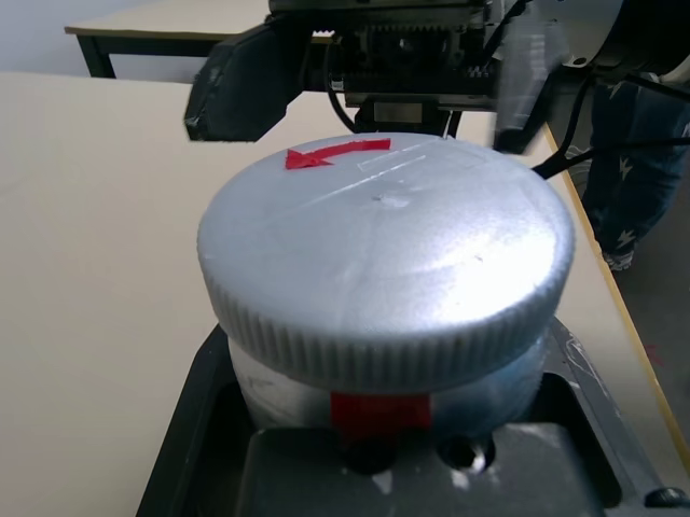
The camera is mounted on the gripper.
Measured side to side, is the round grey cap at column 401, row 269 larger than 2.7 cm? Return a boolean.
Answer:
true
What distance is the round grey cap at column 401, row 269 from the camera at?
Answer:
6.1 cm
